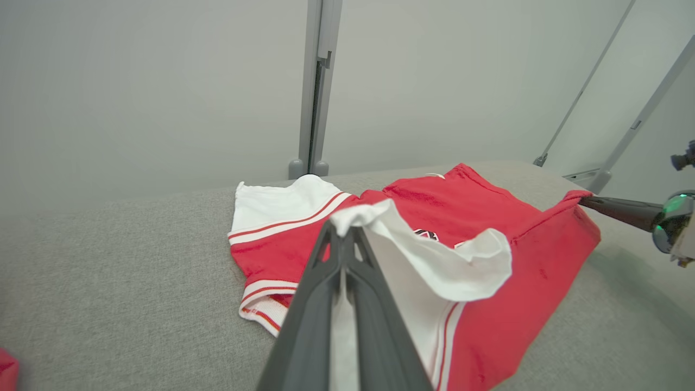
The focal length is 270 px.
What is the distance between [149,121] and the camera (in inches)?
19.64

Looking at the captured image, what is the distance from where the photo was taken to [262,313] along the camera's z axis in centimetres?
19.7

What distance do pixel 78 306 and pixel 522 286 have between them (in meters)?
0.382

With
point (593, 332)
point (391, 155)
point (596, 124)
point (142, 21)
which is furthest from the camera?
point (596, 124)

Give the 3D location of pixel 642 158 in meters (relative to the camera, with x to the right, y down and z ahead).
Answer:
(1.066, -0.184, 0.896)

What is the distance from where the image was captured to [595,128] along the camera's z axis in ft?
3.326

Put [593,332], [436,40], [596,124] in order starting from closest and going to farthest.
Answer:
[593,332] → [436,40] → [596,124]

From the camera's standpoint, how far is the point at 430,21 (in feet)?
1.970

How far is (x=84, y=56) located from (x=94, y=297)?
1.484ft

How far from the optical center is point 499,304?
24.1 centimetres

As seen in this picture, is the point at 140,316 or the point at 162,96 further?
the point at 162,96

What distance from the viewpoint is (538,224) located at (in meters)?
0.321

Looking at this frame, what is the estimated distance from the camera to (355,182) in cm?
40.4

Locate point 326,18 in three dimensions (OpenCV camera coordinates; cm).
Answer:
(-4.2, -38.7, 52.3)

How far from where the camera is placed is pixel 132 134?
499 millimetres

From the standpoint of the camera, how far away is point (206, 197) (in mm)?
314

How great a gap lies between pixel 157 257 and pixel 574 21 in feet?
3.848

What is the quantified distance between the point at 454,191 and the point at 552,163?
3.458ft

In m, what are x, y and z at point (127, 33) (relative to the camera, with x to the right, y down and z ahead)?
(-0.363, -0.290, 0.411)

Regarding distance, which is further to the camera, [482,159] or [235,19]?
[482,159]

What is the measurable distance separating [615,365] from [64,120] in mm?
822

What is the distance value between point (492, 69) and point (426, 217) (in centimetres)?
66.3

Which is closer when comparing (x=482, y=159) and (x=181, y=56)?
(x=181, y=56)
